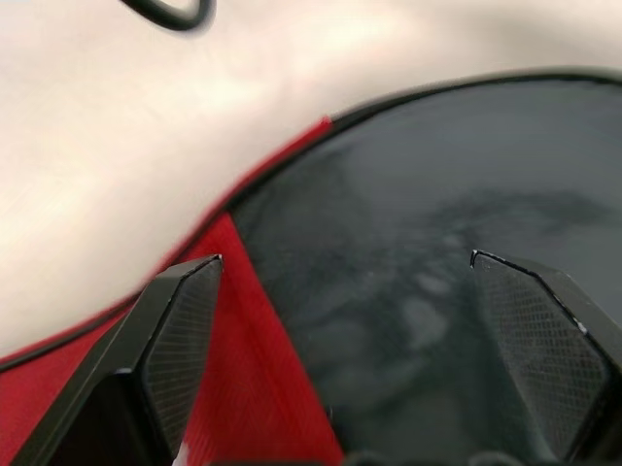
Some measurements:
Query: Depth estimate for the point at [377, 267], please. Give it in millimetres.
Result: 117 millimetres
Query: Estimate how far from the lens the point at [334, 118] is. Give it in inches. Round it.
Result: 6 inches
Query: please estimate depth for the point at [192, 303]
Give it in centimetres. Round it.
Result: 8 centimetres
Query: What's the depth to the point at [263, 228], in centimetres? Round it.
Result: 13 centimetres
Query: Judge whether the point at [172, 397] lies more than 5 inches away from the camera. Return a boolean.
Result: False
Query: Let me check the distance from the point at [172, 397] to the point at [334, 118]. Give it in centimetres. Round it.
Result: 11 centimetres
